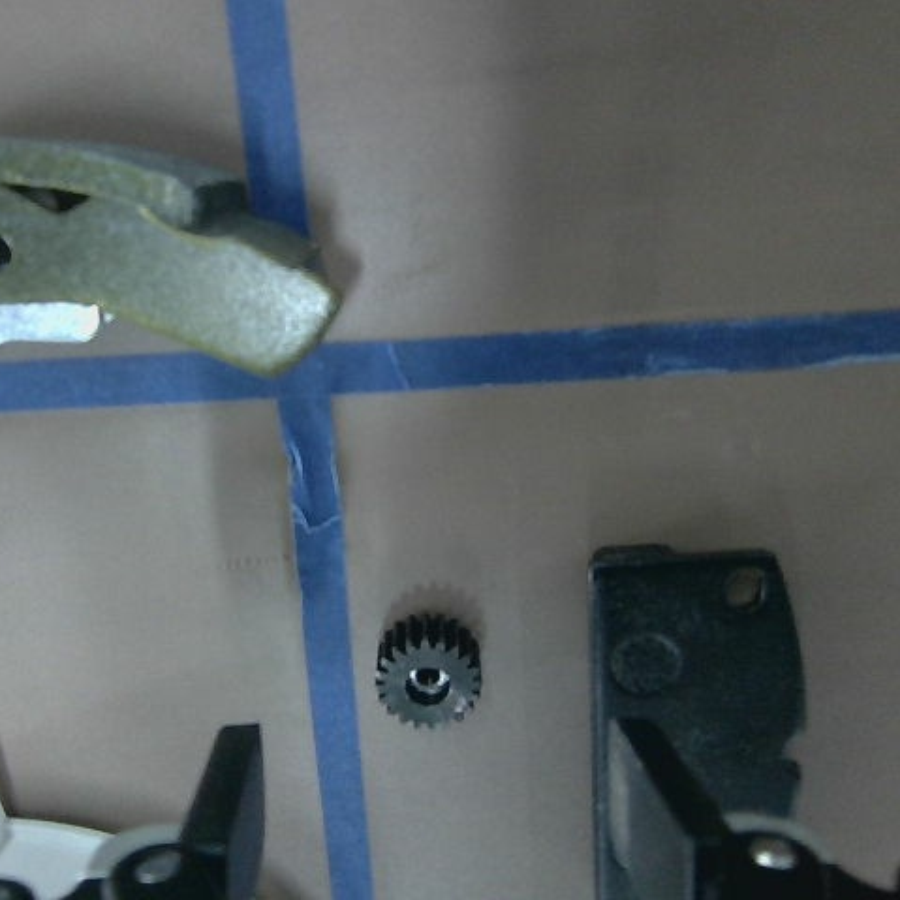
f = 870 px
Does the small black bearing gear at x=429, y=669 measure wider than 1 centimeter across?
a. No
b. Yes
b. Yes
Quick one: depth of the small black bearing gear at x=429, y=669?
a. 4.9 centimeters
b. 9.3 centimeters
c. 17.9 centimeters
c. 17.9 centimeters
